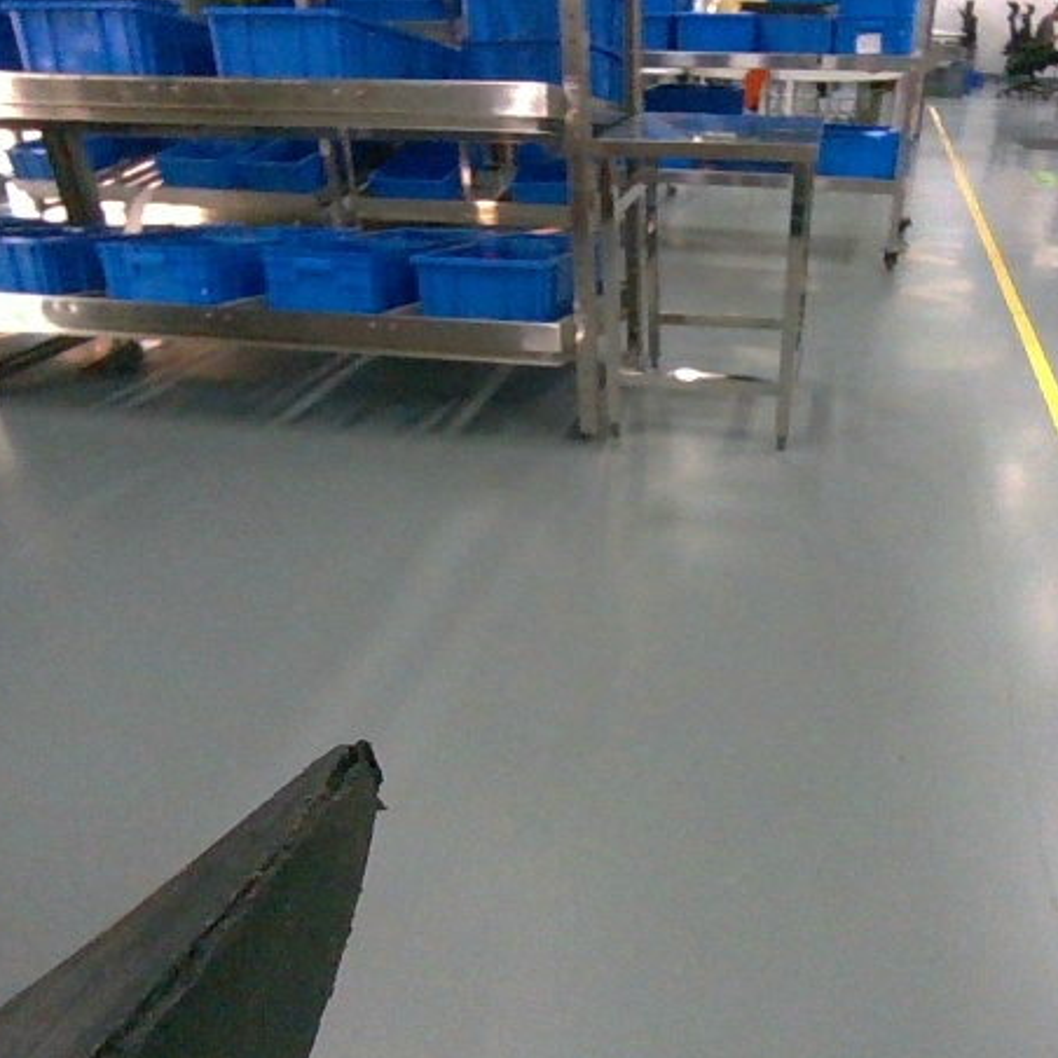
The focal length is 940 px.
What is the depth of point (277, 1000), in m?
0.08
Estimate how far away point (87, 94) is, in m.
2.25
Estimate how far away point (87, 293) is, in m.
2.62
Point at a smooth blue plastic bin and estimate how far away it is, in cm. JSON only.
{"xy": [511, 275], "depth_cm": 235.3}
